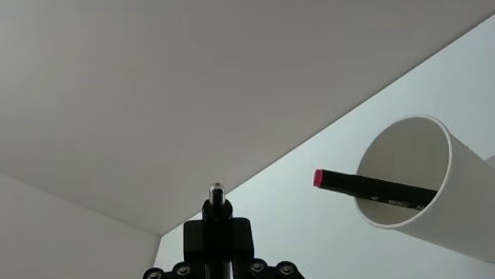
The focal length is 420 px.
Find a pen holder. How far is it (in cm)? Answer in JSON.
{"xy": [440, 192], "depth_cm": 25.7}
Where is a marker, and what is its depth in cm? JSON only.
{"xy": [374, 190], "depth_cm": 31.5}
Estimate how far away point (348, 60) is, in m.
0.511
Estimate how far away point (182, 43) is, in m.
0.537
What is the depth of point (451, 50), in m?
0.458
